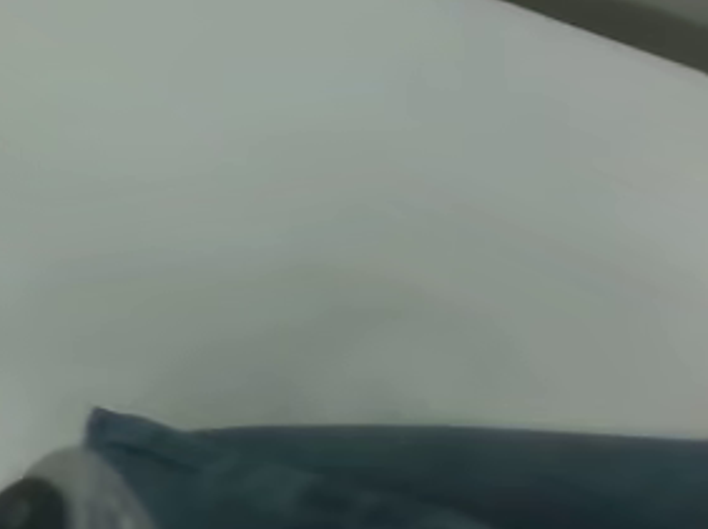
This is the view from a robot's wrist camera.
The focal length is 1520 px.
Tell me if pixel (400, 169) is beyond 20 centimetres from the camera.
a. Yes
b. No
a
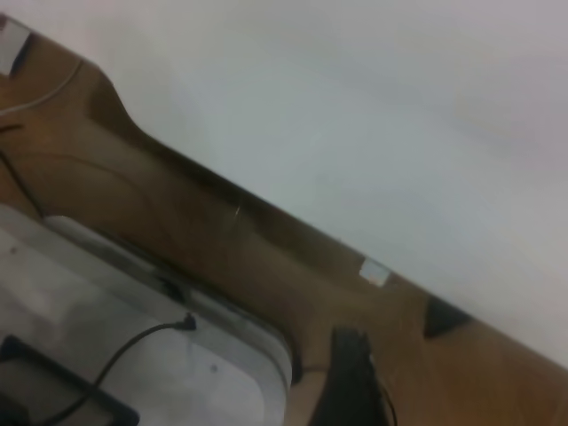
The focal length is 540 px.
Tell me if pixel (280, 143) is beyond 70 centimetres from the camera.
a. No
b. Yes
a
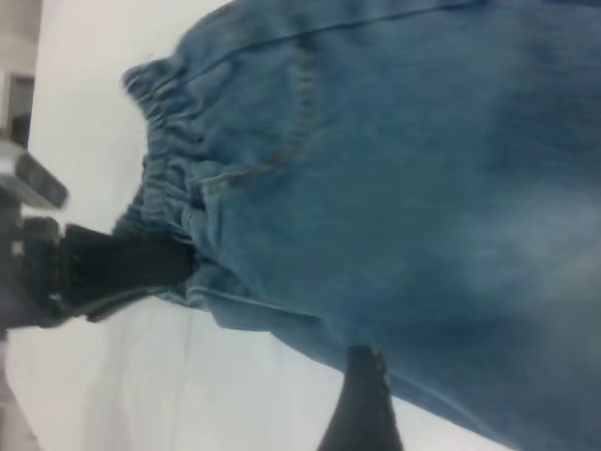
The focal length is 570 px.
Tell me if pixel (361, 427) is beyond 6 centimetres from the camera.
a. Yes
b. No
a
